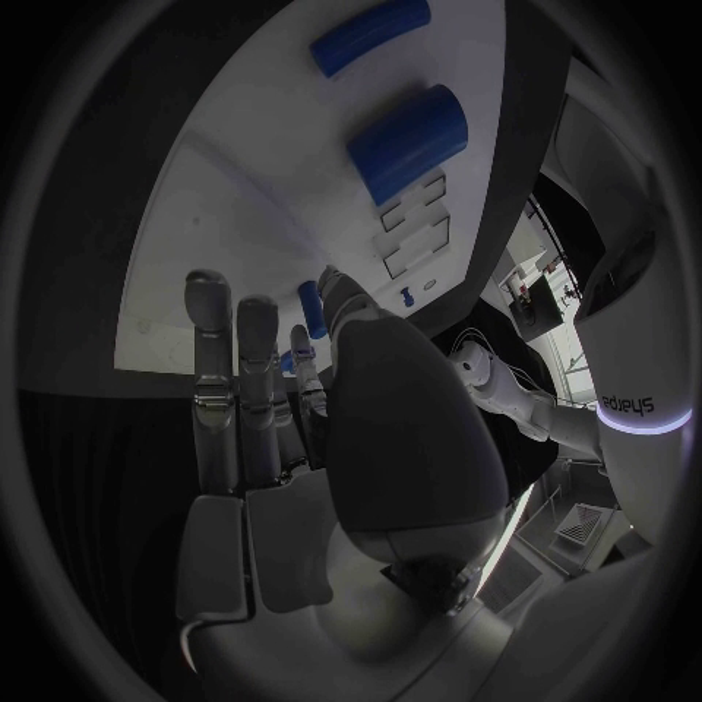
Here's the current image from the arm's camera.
| more remote of pixel <391, 244> and pixel <297, 246> | Pixel <391, 244> |
| nearest pick (pixel <492, 294>, pixel <461, 262>) | Pixel <461, 262> |
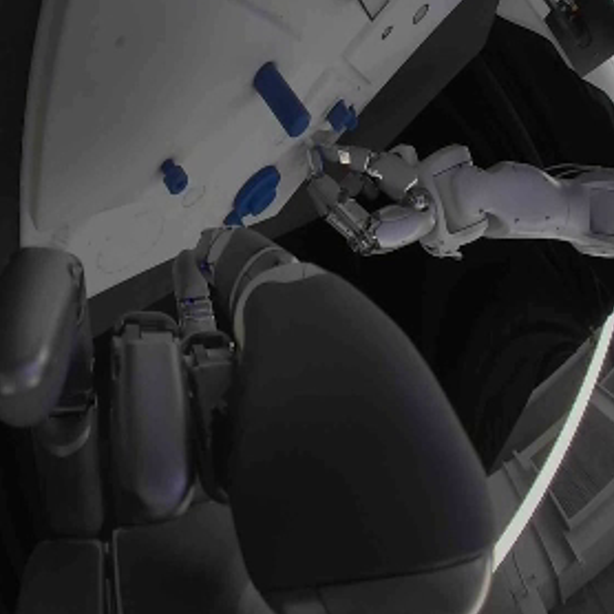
| more remote of pixel <495, 398> and pixel <87, 138> | Pixel <495, 398> |
| nearest pick (pixel <199, 47>, pixel <104, 255>) | Pixel <199, 47> |
